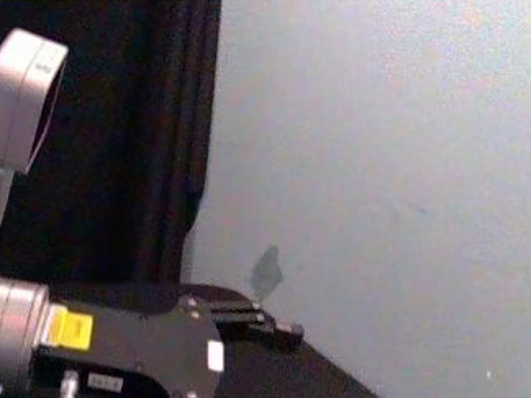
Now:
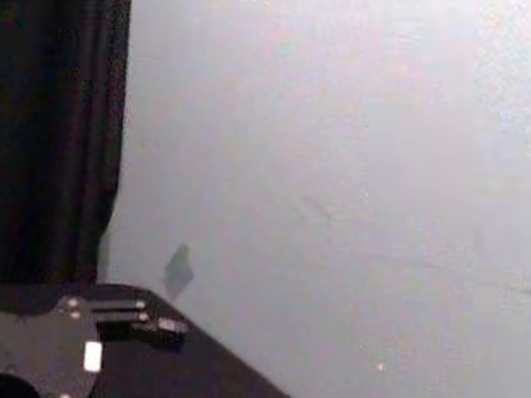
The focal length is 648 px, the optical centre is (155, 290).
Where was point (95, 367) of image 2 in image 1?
[219, 367]
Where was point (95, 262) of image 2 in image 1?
[179, 262]
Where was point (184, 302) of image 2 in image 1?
[272, 304]
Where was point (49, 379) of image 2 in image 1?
[176, 377]
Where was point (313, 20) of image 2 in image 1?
[420, 19]
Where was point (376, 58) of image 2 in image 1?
[489, 57]
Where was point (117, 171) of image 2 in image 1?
[203, 172]
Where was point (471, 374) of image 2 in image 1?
out of view
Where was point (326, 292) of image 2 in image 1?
[429, 296]
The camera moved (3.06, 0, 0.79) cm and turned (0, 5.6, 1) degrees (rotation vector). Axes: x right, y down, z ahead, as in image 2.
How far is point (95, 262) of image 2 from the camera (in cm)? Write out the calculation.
In image 1: (179, 262)
Lens distortion: small
Without the rotation = (179, 262) rotated by (0, -5.6, -1) degrees = (115, 262)
Parallax in x = 115 - 95 = 20 px
Pixels from centre = 115 - 155 = -40 px
Depth = (focal length · move right - pixels from centre · move ahead) / parallax = (648 · 3.06 - (-40) · 0.79) / 20 = (1982.88 - (-31.6)) / 20 = 2014.48 / 20 = 100.7 cm
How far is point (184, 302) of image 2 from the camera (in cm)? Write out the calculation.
In image 1: (272, 304)
Lens distortion: small
Without the rotation = (272, 304) rotated by (0, -5.6, -1) degrees = (208, 302)
Parallax in x = 208 - 184 = 24 px
Pixels from centre = 208 - 155 = 53 px
Depth = (focal length · move right - pixels from centre · move ahead) / parallax = (648 · 3.06 - 53 · 0.79) / 24 = (1982.88 - 41.87) / 24 = 1941.01 / 24 = 80.9 cm
